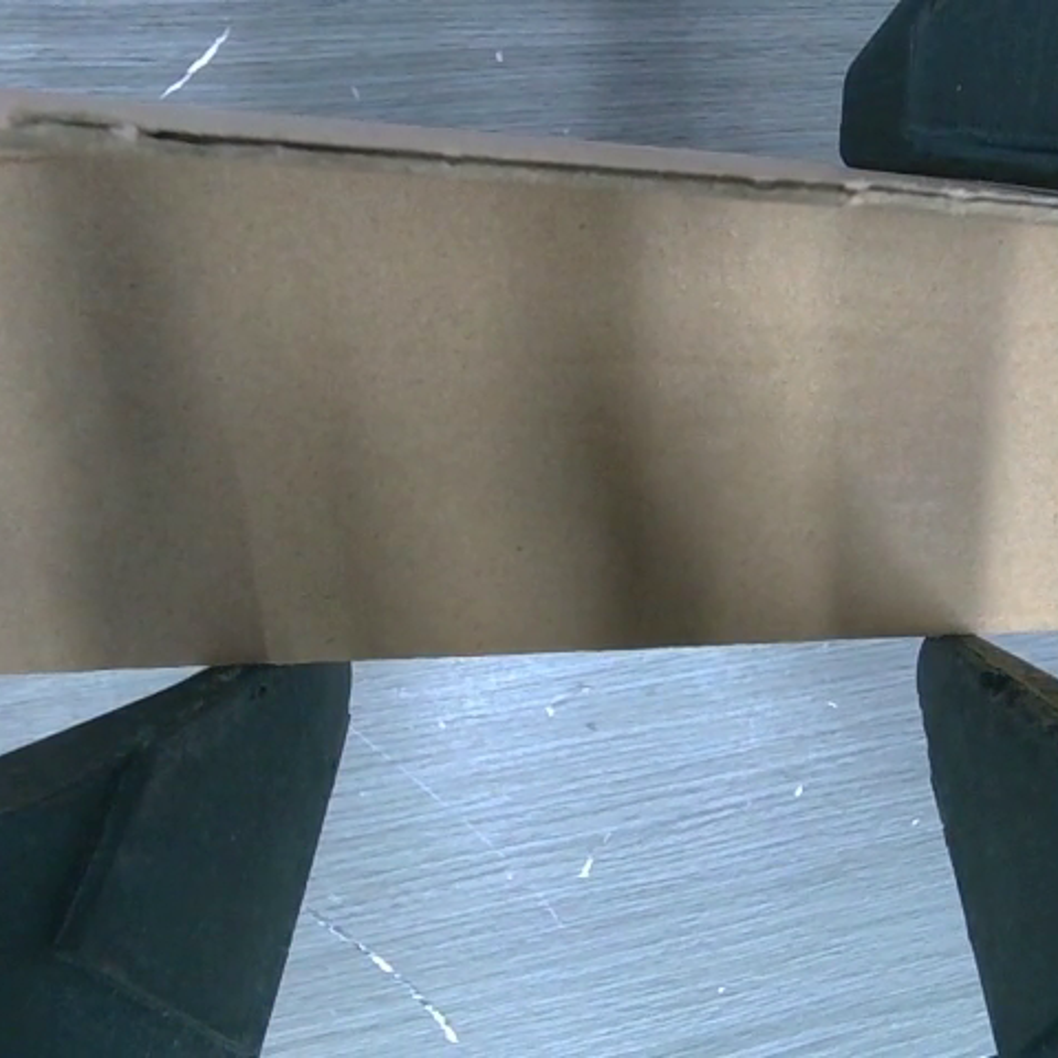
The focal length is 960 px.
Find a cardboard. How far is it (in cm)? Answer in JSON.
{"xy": [201, 386], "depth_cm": 10.6}
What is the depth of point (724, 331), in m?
0.113
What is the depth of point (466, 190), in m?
0.102
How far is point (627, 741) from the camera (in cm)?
32.1
